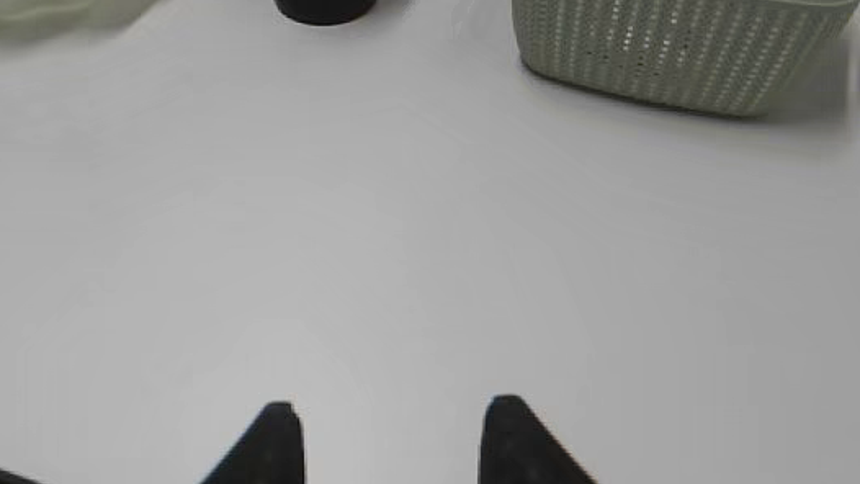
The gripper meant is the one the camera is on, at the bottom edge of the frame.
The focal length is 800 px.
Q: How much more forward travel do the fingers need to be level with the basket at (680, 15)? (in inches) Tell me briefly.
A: Close to 14.8in.
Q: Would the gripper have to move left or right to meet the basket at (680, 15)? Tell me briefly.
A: right
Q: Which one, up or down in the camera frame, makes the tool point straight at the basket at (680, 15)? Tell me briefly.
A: Up.
